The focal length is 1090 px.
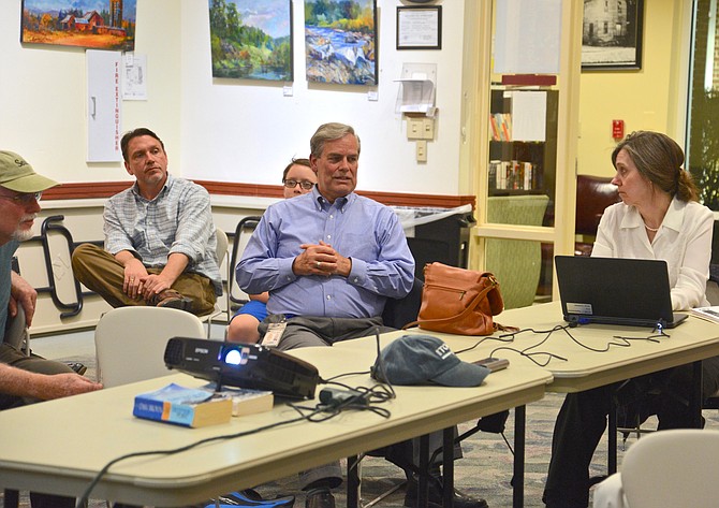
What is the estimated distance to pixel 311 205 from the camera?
4551 millimetres

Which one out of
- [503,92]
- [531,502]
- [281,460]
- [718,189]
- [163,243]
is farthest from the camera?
[718,189]

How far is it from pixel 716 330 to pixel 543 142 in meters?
3.23

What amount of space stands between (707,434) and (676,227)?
2154mm

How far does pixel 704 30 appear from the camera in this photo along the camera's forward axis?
903 centimetres

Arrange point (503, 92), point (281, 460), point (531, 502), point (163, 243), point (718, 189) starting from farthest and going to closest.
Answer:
1. point (718, 189)
2. point (503, 92)
3. point (163, 243)
4. point (531, 502)
5. point (281, 460)

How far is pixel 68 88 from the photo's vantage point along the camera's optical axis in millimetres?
7137

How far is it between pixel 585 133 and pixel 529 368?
24.4 feet

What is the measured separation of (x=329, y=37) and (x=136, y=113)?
1.49 meters

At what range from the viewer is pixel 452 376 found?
2816 mm

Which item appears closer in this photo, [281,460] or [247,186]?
[281,460]

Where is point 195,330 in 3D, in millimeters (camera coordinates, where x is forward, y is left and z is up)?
(3387, 509, -237)

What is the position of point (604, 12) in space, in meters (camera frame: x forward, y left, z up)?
(9.80, -2.20, 2.17)

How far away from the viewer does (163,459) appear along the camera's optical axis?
2123 mm

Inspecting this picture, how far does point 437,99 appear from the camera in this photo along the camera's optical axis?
6801mm

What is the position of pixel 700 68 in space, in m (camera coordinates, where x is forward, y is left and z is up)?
(9.16, -2.86, 1.56)

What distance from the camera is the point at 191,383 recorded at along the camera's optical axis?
110 inches

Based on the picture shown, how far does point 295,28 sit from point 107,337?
4132mm

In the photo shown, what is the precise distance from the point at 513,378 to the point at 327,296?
150cm

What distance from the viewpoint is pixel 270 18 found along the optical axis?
24.1 ft

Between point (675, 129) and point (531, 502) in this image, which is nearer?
point (531, 502)

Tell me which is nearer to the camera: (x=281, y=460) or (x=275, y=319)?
(x=281, y=460)

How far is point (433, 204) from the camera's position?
6816mm
